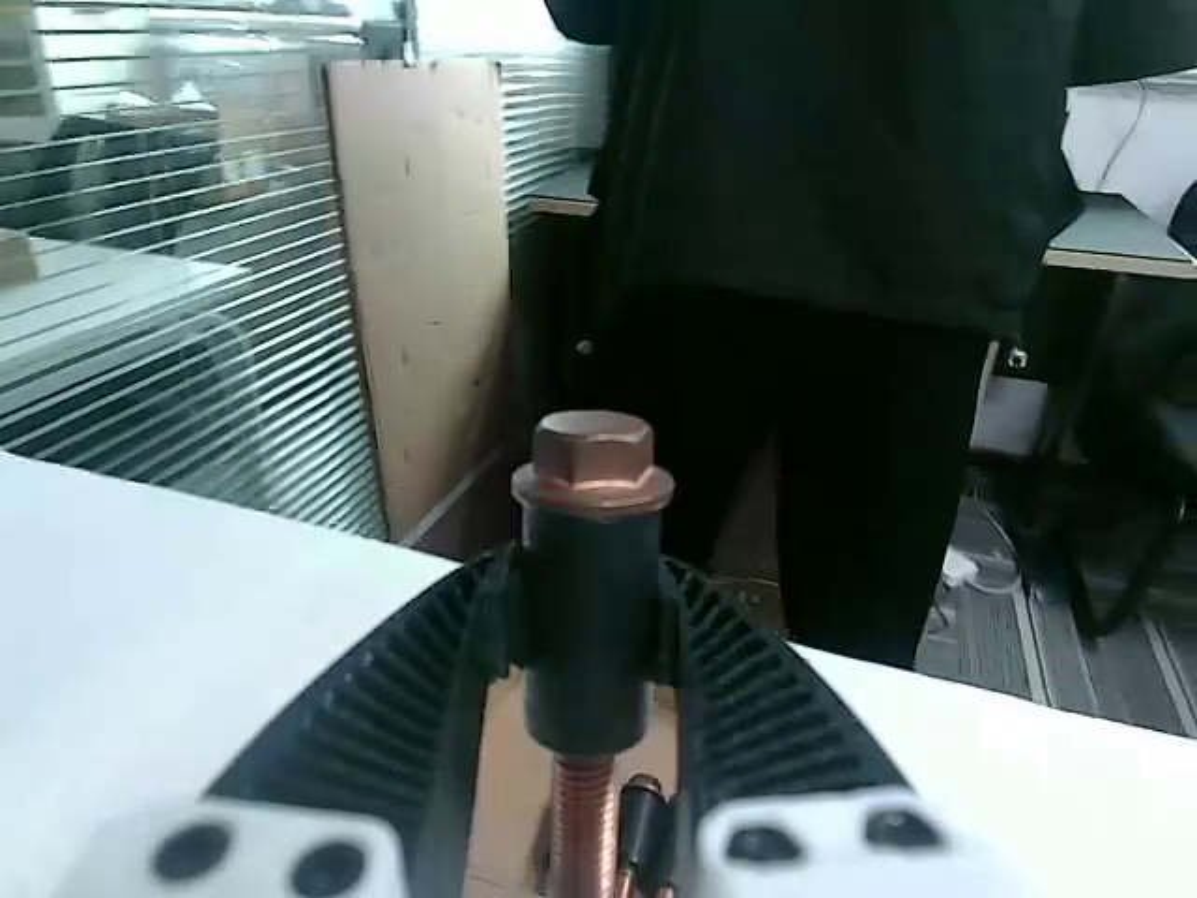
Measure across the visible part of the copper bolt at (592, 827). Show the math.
Physical span ≈ 1.2 cm
Endpoints: (552, 826), (616, 829)
Apparent span = √((616 − 552)² + (829 − 826)²) = 64 px
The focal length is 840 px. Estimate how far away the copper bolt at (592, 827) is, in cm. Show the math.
Distance from the camera = focal length × physical span ÷ apparent span = 840 × 1.2 ÷ 64 = 15.8 cm
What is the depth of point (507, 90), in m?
1.431
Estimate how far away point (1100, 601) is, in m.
1.664
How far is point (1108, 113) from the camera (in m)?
1.654
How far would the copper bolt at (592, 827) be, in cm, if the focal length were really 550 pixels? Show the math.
Distance from the camera = focal length × physical span ÷ apparent span = 550 × 1.2 ÷ 64 = 10.3 cm
